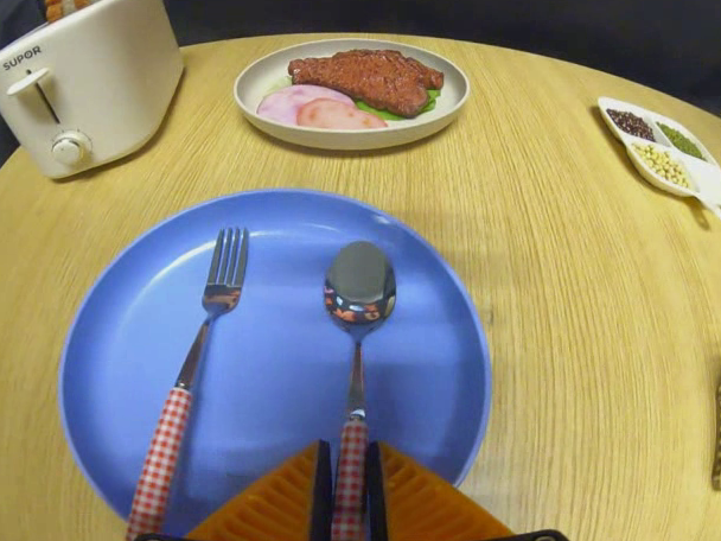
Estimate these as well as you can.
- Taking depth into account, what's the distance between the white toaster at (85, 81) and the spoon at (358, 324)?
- 27.8 cm
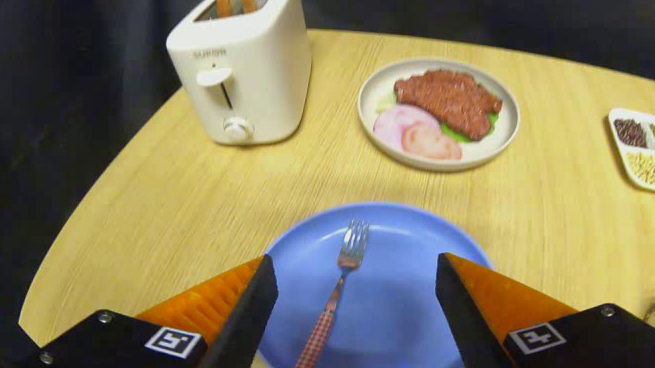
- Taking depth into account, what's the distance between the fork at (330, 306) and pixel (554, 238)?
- 23.0 cm
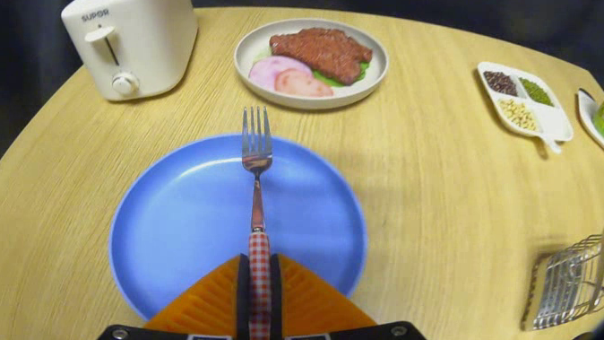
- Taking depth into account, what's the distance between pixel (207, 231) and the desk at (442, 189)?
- 22.8 cm
